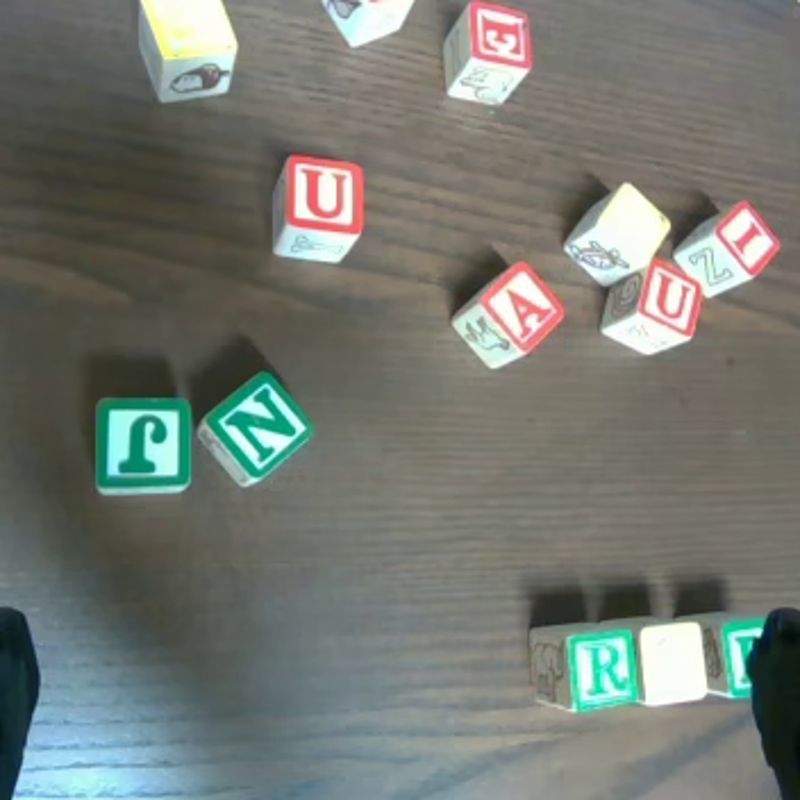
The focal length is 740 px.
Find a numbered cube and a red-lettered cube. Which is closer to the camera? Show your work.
Numbered cube: pixel (489, 39), depth ≈ 32.6 cm
Red-lettered cube: pixel (319, 205), depth ≈ 28.3 cm
Depths: 28.3 < 32.6
Answer: red-lettered cube
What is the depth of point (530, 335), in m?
0.302
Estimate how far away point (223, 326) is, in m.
0.293
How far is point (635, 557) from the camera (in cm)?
33.3
